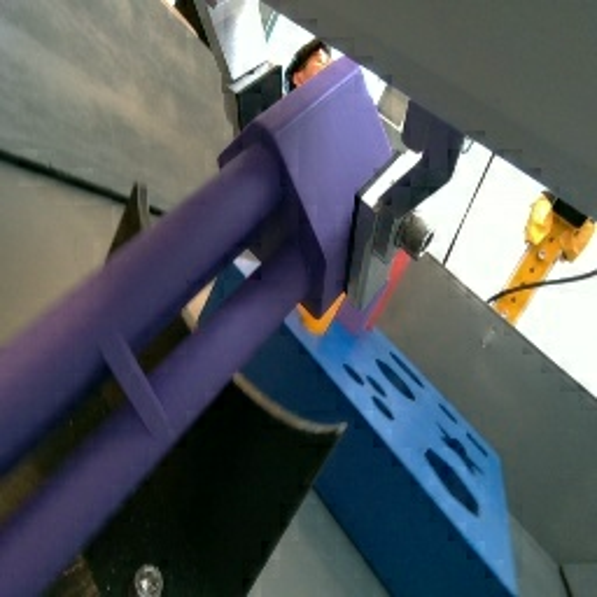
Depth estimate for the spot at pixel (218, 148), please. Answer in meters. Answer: Roughly 0.505 meters
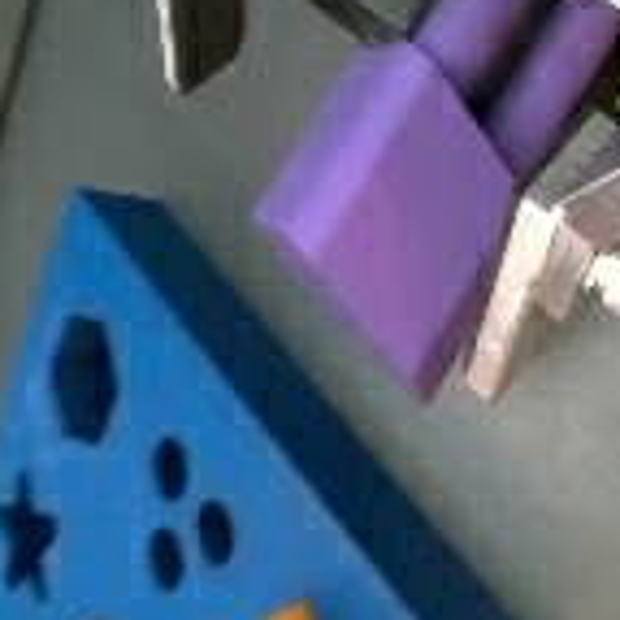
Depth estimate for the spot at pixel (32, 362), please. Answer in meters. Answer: Roughly 0.299 meters
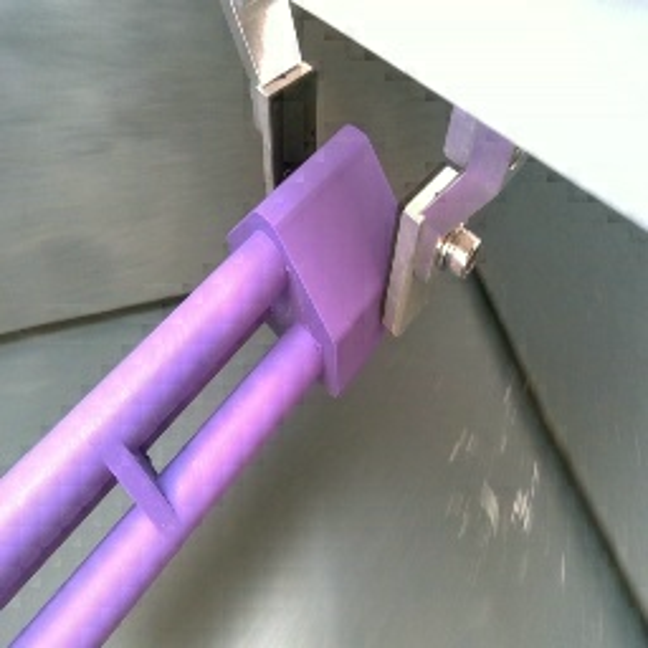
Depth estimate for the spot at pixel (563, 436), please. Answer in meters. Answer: Roughly 0.196 meters
